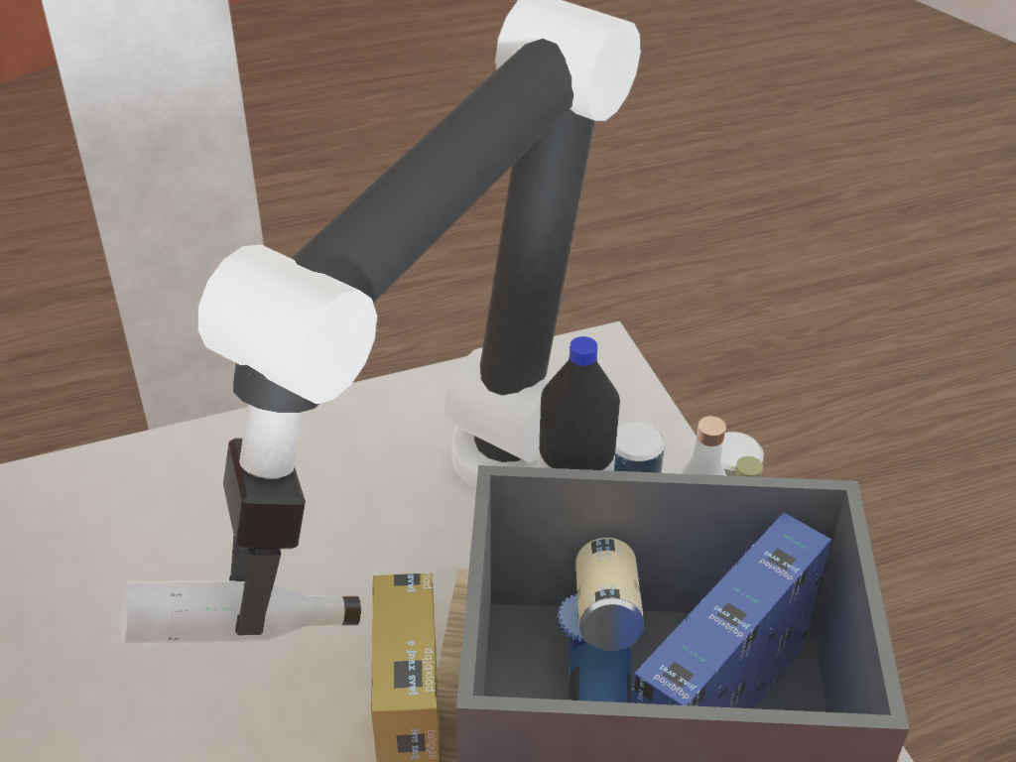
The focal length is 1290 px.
Question: What distance is the box at (404, 669) from the camera at in m?
Answer: Along the camera's viewing axis, the box at (404, 669) is 1.19 m out.

Question: What distance is the can at (608, 594) from the camera at in m?
Answer: Along the camera's viewing axis, the can at (608, 594) is 1.31 m out.

Question: What distance is the bottle at (220, 611) from the camera at in m?
Answer: Along the camera's viewing axis, the bottle at (220, 611) is 1.25 m out.

Question: What distance is point (68, 176) from the camera at in m?
Answer: Along the camera's viewing axis, point (68, 176) is 3.25 m out.

Question: What distance is point (459, 722) from the camera at in m?
Answer: Along the camera's viewing axis, point (459, 722) is 1.17 m out.

